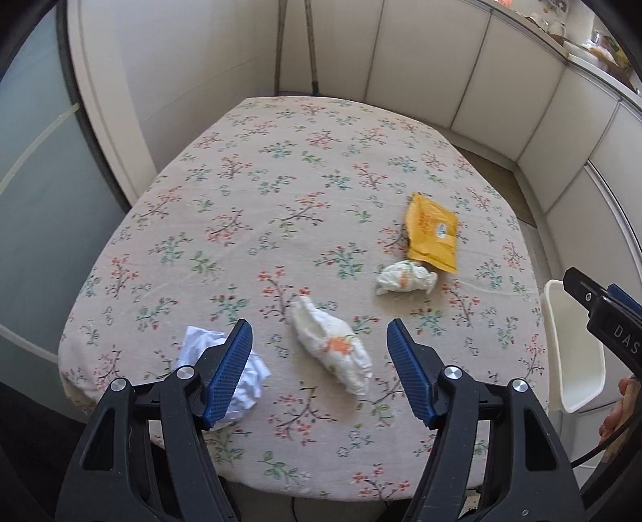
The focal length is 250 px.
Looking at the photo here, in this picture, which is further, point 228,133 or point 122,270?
point 228,133

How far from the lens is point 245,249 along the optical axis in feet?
0.852

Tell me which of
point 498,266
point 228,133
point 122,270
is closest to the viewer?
point 122,270

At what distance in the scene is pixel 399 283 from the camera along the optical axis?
0.233 metres

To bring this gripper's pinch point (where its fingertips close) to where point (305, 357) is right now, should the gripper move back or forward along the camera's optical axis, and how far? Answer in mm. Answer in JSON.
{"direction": "forward", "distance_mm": 77}

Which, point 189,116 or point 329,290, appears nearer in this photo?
point 329,290

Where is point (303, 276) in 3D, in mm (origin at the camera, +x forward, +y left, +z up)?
(251, 18, -14)

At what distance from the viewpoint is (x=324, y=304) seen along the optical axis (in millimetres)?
236

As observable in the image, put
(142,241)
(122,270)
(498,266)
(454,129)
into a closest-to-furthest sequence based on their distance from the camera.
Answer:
(122,270)
(142,241)
(498,266)
(454,129)

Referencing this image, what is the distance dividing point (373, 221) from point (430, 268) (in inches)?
3.53

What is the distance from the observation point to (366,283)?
0.252 m

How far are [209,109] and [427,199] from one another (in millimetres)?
626

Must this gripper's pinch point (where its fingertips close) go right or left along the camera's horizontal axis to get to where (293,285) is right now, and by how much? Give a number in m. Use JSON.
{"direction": "left", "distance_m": 0.027}

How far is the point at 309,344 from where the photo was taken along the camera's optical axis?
0.198 metres

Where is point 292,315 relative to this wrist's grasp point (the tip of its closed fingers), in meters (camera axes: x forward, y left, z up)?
(0.085, 0.025, -0.012)

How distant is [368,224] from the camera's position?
0.965 feet

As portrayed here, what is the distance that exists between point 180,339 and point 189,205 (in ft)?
0.569

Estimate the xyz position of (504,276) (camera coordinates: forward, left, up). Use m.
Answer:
(0.272, -0.252, -0.020)

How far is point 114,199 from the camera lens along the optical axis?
0.274 m

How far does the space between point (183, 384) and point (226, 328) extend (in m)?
0.157

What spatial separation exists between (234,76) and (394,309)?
796mm

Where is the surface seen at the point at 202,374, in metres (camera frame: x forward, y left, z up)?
(0.073, 0.041, -0.039)

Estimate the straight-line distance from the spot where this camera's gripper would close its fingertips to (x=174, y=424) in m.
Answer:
0.092

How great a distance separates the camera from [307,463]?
15.7 cm

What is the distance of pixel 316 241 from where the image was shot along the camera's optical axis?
274 mm

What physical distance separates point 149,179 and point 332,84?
885 millimetres

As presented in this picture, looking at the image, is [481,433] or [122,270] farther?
[122,270]
